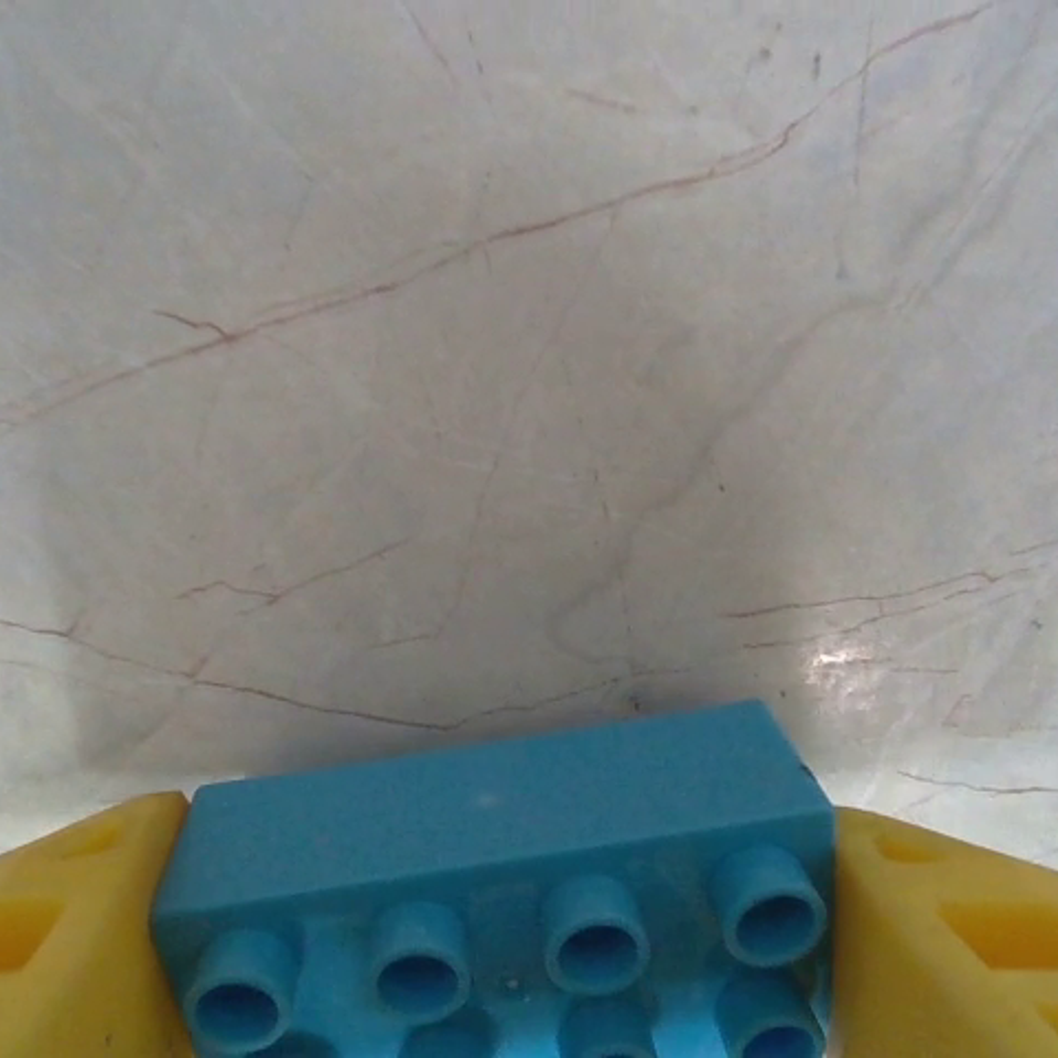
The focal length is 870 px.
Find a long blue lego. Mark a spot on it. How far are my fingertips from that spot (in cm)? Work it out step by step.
Where the fingertips would meet: pixel (503, 859), depth ≈ 9.3 cm
Long blue lego: pixel (600, 891), depth ≈ 8.0 cm
Ahead = object depth − fingertip depth = 8.0 − 9.3 = -1.3 cm
Right of the fingertips ≈ 0.9 cm
Down from the fingertips ≈ -0.2 cm
Distance = √(ahead² + right² + down²) = √((-1.3)² + 0.9² + (-0.2)²) = 1.6 cm
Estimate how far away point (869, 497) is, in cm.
9.7
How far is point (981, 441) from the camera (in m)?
0.096
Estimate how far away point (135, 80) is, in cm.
8.3
